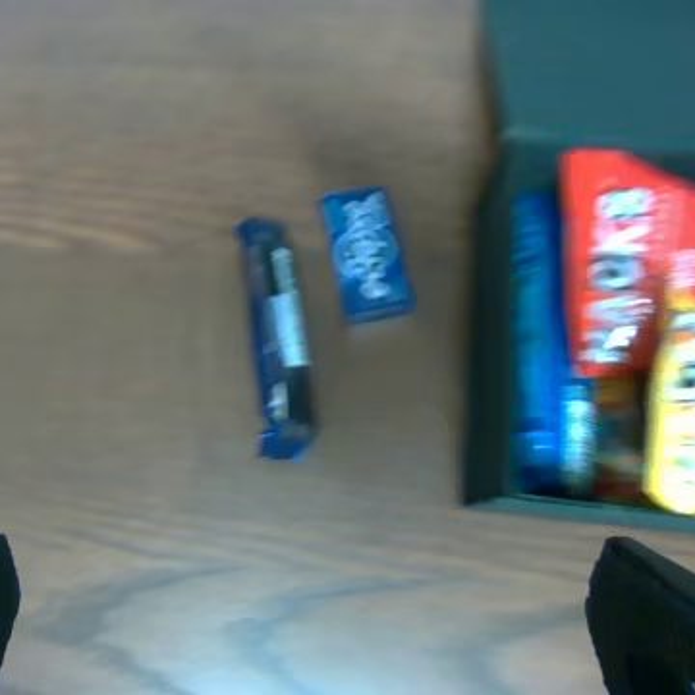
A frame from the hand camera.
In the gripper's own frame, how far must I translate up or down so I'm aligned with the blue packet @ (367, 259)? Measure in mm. down 40
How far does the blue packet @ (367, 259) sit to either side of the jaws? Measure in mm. right 40
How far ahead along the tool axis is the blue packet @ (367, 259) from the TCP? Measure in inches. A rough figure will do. 11
